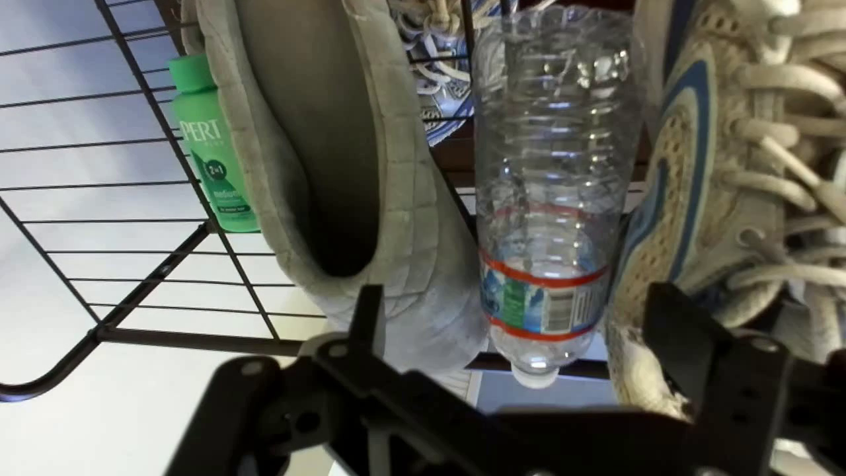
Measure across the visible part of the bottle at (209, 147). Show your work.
True size ≈ 9.9 cm
Edge pixels: (182, 57), (235, 231)
Apparent size = sqrt((235 - 182)^2 + (231 - 57)^2) = 182 px
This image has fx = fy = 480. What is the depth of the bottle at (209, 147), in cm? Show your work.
Depth = focal length * true size / apparent size = 480 * 9.9 / 182 = 26.1 cm
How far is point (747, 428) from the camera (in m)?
0.08
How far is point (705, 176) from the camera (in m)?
0.15
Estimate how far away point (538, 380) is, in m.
0.27
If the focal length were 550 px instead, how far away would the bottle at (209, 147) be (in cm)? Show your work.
Depth = focal length * true size / apparent size = 550 * 9.9 / 182 = 29.9 cm
